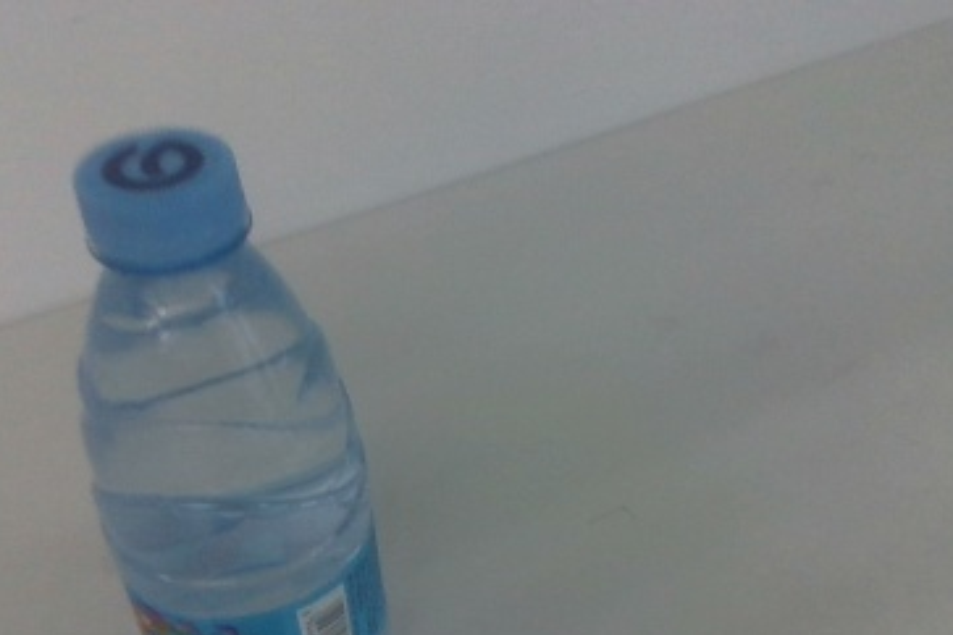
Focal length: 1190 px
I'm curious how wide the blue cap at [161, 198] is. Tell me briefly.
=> I'd estimate 0.030 m.
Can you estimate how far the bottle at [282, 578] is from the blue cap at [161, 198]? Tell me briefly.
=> Around 0.093 m, point to point.
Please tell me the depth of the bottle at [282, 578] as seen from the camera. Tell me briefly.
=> Roughly 0.275 m.
